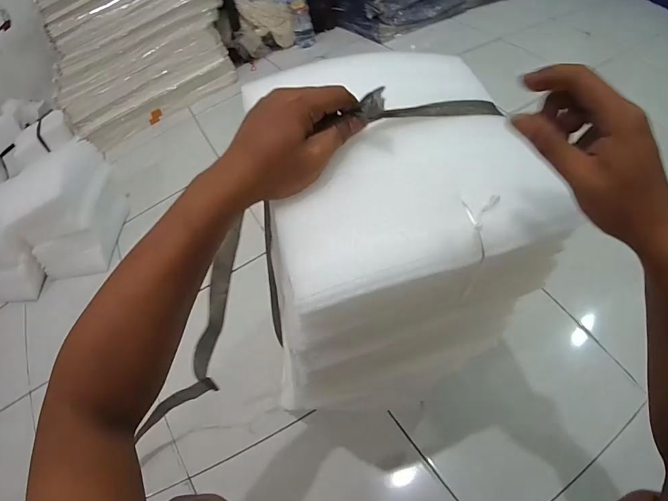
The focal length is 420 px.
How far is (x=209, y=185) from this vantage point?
295 mm

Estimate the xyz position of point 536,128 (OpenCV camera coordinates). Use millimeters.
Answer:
(131, -77, 238)

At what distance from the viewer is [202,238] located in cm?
29.3

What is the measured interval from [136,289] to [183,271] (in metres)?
0.039

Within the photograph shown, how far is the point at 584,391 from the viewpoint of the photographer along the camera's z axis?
65.9cm

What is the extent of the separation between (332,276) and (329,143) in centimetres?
10.5

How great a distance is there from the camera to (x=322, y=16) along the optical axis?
1.742 m

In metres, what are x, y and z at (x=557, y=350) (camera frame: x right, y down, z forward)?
(0.436, 0.202, 0.719)

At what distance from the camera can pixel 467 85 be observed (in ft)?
1.307

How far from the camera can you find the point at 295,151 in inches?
11.85

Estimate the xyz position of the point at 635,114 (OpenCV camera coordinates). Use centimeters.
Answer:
(18.1, -7.9, 19.2)

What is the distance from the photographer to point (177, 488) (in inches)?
27.13

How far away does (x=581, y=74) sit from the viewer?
0.672ft

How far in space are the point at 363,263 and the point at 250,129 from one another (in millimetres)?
130

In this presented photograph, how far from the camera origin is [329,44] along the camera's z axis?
1662 mm
